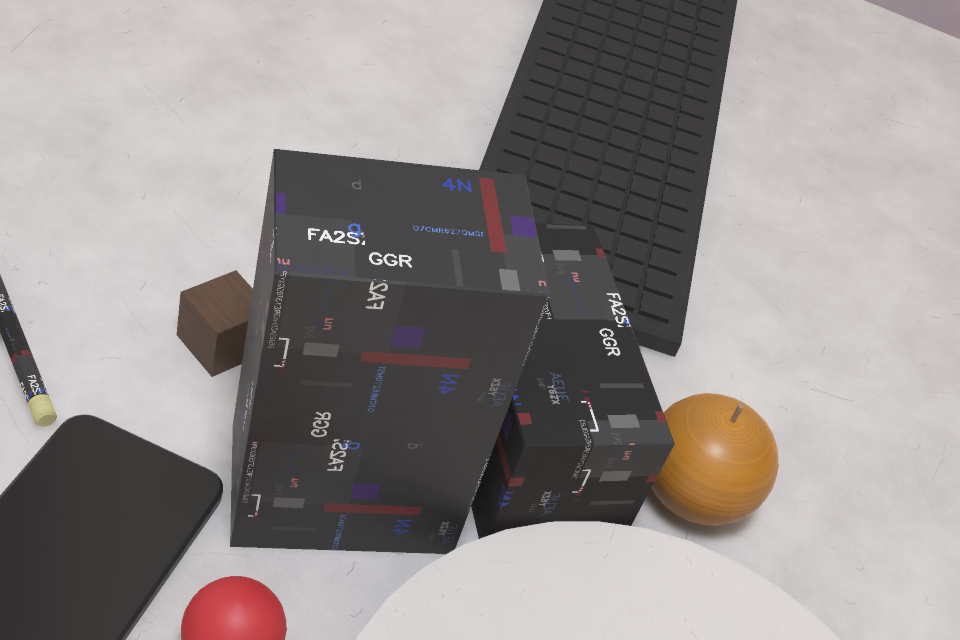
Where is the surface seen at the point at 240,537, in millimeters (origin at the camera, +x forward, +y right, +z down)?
(546, -99, 90)

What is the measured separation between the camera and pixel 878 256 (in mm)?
791

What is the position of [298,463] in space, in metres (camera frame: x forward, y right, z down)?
(0.514, -0.071, 0.056)

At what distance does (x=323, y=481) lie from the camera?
52.4 centimetres

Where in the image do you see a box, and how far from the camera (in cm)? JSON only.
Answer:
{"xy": [379, 351], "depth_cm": 47.1}

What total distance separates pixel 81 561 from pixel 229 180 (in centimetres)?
25.3

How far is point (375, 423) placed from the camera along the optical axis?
50.1 centimetres

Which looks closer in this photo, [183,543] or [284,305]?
[284,305]

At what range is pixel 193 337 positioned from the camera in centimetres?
61.0

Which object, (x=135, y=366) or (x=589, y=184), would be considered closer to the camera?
(x=135, y=366)

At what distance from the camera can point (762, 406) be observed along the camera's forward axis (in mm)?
680

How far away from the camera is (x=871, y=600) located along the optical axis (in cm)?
60.9

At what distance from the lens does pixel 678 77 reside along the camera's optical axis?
846mm

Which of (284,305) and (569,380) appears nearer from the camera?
(284,305)

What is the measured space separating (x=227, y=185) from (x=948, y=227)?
448 mm

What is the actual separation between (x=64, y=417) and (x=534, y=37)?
16.20 inches

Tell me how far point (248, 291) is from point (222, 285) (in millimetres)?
12

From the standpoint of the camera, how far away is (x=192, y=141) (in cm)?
72.2
